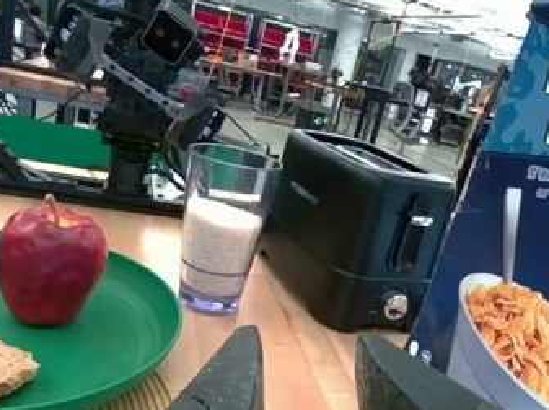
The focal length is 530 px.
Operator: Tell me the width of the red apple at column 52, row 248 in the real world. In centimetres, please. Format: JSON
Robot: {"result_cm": 6.8}
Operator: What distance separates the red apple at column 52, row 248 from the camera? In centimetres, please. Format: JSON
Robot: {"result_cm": 35.6}
